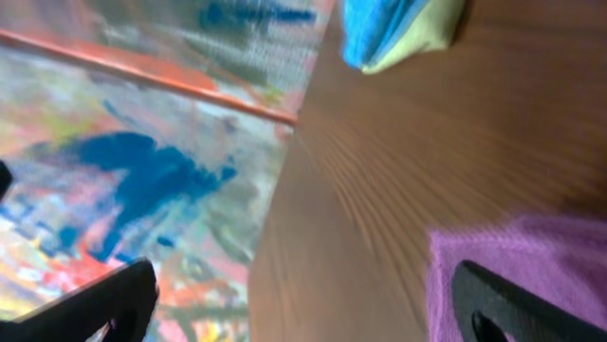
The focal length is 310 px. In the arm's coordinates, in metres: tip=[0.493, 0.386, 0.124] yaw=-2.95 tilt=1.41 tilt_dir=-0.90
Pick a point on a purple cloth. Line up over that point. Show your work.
Purple cloth: at (544, 252)
Spot straight below the gripper: (582, 314)
Offset right in the picture ≈ -0.003 m
Offset up in the picture ≈ 0.028 m
Picture right, in the arm's axes = (cos(yaw), sin(yaw)) = (cos(-2.95), sin(-2.95)) = (-0.982, -0.190)
Picture up, in the arm's axes = (-sin(yaw), cos(yaw)) = (0.190, -0.982)
Move = offset right × picture right + offset up × picture up = -0.003 × (-0.982, -0.190) + 0.028 × (0.190, -0.982) = (0.008, -0.027) m
Goal = tip + move = (0.493, 0.386) + (0.008, -0.027) = (0.501, 0.359) m
Distance to move = √(0.008² + (-0.027)²) = 0.028 m
Lined up before the move (within 0.02 m)? 0.028 ≥ 0.02, so no
